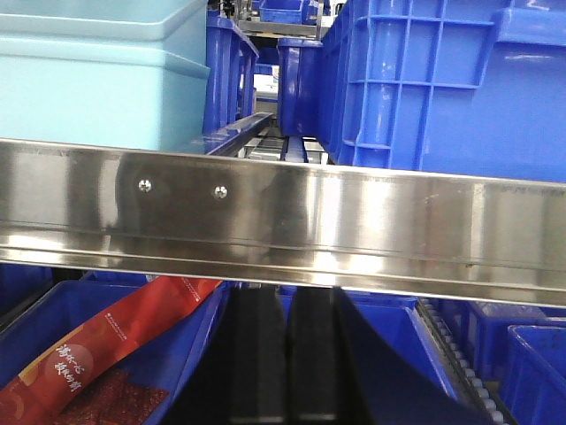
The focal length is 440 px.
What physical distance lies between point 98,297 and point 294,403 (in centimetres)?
97.3

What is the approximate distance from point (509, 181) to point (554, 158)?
0.323 ft

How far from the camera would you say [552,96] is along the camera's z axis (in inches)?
13.91

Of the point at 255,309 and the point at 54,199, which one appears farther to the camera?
the point at 54,199

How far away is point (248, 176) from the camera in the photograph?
1.052 feet

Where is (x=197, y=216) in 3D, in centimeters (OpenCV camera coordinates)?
(-6.4, 1.4, 33.2)

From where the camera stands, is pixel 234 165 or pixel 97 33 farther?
pixel 97 33

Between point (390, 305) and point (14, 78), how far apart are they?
779mm

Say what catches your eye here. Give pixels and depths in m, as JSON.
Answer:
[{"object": "large blue crate", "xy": [441, 84], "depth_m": 0.344}]

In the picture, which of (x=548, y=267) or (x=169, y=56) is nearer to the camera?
(x=548, y=267)

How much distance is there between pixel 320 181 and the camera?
317mm

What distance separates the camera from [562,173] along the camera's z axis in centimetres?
37.0

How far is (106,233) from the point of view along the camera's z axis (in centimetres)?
33.4

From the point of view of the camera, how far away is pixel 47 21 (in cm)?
40.3

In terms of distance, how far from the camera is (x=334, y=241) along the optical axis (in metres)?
0.329

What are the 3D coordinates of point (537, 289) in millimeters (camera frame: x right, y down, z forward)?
(190, 68, 330)

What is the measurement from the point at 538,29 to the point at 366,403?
342 millimetres

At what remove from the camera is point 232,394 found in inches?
2.91
